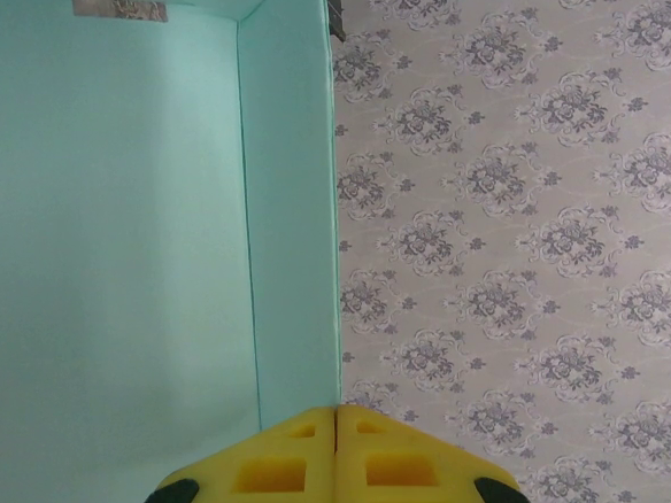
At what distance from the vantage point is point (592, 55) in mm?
376

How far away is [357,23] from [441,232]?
21.6 cm

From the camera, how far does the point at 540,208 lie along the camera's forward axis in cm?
39.8

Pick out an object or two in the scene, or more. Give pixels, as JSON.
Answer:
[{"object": "box wall", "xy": [294, 214]}]

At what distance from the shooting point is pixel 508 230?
0.408m

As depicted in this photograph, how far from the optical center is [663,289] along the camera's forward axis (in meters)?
0.372

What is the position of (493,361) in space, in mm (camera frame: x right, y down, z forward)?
(148, 103, 419)

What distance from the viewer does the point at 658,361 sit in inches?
14.81

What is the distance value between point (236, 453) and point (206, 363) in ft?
0.158

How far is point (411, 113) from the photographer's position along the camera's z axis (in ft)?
1.398

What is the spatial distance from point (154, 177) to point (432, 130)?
0.354 meters

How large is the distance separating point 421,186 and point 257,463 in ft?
1.253

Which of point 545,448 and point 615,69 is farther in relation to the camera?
point 545,448

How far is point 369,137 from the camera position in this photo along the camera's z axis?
0.439 meters

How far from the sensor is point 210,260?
11.6 cm

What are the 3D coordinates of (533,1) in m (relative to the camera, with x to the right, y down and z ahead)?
(0.169, -0.214, 0.386)

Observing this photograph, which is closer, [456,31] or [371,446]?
[371,446]

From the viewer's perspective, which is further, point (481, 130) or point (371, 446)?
point (481, 130)
